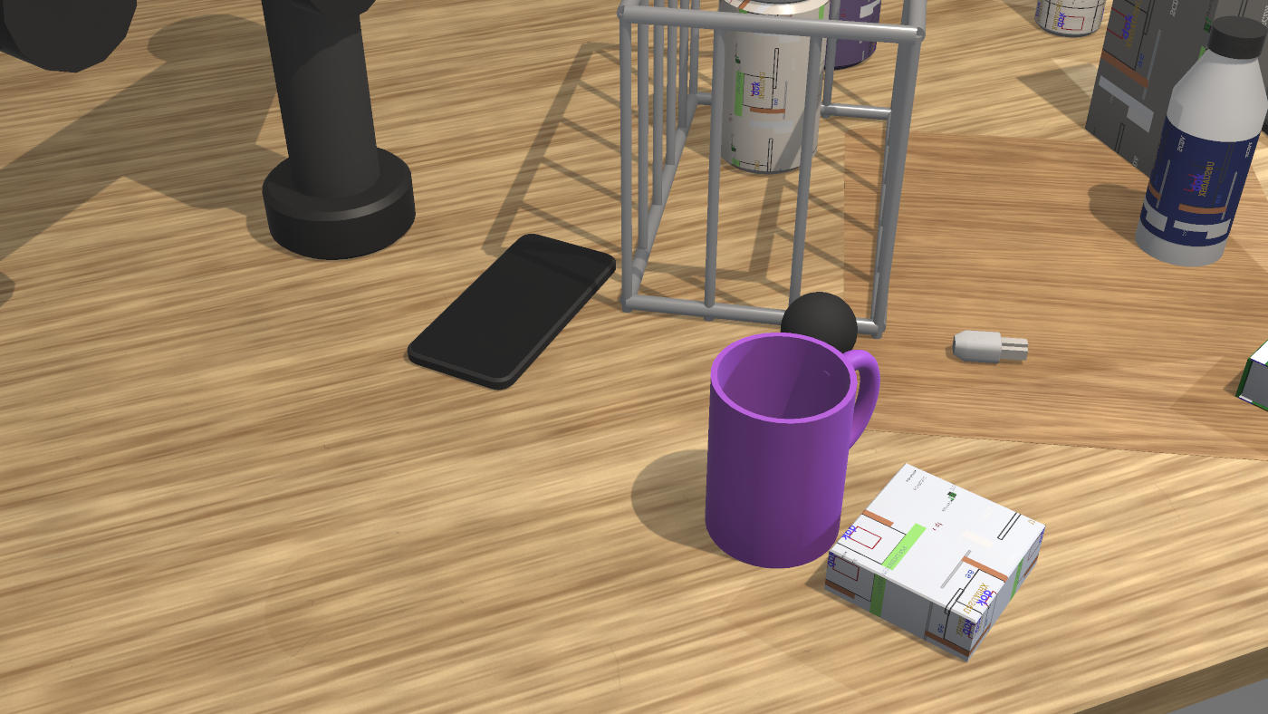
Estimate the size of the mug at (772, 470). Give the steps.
True span ≈ 11.1 cm
Edges: (749, 563), (806, 336)
Span in the image = √((806 − 749)² + (563 − 336)²) = 234 px
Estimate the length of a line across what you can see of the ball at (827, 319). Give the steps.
True span ≈ 4.0 cm
Edges: (789, 307), (857, 330)
Span in the image = √((857 − 789)² + (330 − 307)²) = 72 px
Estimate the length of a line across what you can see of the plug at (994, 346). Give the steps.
True span ≈ 4.2 cm
Edges: (952, 344), (1027, 349)
Span in the image = √((1027 − 952)² + (349 − 344)²) = 75 px
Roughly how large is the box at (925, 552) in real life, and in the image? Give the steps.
True span ≈ 7.7 cm
Edges: (858, 518), (1012, 596)
Span in the image = √((1012 − 858)² + (596 − 518)²) = 173 px
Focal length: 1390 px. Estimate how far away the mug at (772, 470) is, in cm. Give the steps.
Distance = focal length × true span ÷ span in the image = 1390 × 11.1 ÷ 234 = 65.9 cm
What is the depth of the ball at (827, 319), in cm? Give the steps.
Distance = focal length × true span ÷ span in the image = 1390 × 4.0 ÷ 72 = 77.2 cm
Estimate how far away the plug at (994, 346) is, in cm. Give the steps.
Distance = focal length × true span ÷ span in the image = 1390 × 4.2 ÷ 75 = 77.8 cm
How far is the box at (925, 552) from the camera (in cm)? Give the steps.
Distance = focal length × true span ÷ span in the image = 1390 × 7.7 ÷ 173 = 61.9 cm
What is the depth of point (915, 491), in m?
0.66
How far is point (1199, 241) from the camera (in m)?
0.85
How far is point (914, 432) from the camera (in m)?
0.74
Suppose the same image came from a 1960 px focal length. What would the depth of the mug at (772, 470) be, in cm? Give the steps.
Distance = focal length × true span ÷ span in the image = 1960 × 11.1 ÷ 234 = 93.0 cm
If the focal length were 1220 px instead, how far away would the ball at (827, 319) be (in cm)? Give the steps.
Distance = focal length × true span ÷ span in the image = 1220 × 4.0 ÷ 72 = 67.8 cm
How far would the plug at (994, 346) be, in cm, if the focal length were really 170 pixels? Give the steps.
Distance = focal length × true span ÷ span in the image = 170 × 4.2 ÷ 75 = 9.5 cm
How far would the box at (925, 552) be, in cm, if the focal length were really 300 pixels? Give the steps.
Distance = focal length × true span ÷ span in the image = 300 × 7.7 ÷ 173 = 13.4 cm
